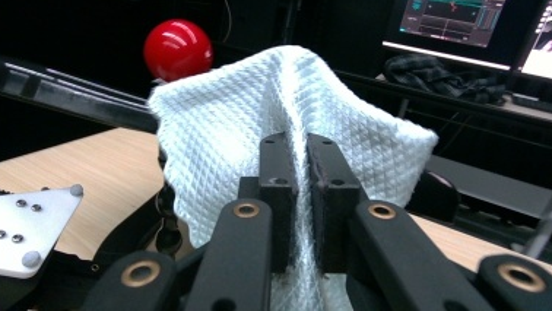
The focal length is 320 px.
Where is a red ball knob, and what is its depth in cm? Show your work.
Location: (177, 44)
Edge pixels: (144, 57), (209, 40)
Span in the image = sqrt((209 - 144)**2 + (57 - 40)**2) = 67 px
Physical span ~ 3.0 cm
Distance = focal length * physical span / span in the image = 320 * 3.0 / 67 = 14.3 cm
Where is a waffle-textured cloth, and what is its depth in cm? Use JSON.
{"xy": [209, 130], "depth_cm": 11.0}
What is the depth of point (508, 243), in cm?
170.7
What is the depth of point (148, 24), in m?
1.345
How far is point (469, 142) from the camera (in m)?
1.614
